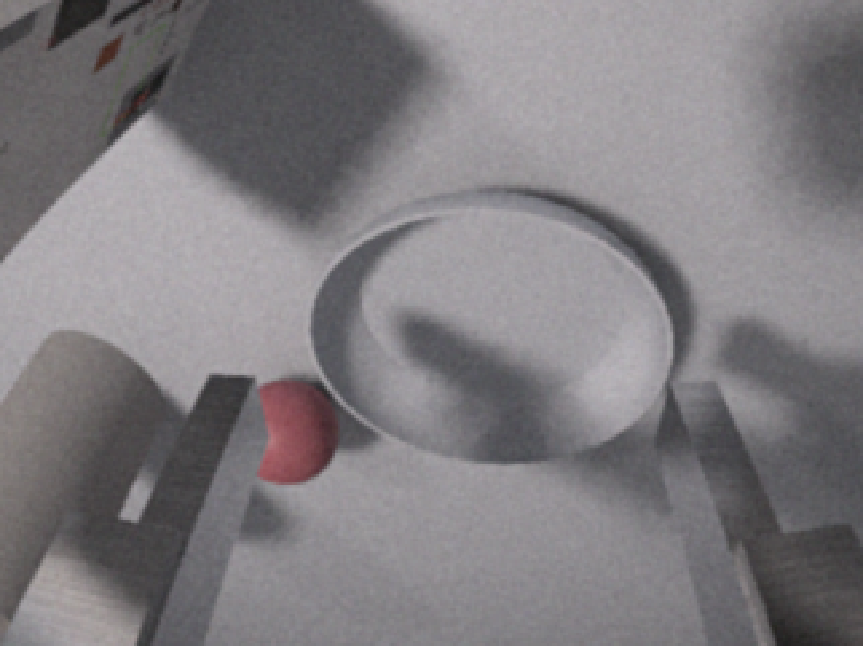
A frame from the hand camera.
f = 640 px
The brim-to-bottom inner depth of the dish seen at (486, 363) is 18mm.
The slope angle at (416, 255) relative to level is 0°.
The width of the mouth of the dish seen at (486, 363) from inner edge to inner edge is 90mm.
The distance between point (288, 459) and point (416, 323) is 57mm.
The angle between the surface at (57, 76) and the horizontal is 90°.
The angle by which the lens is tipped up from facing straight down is 45°.
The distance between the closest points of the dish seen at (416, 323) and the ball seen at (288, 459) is 14mm.
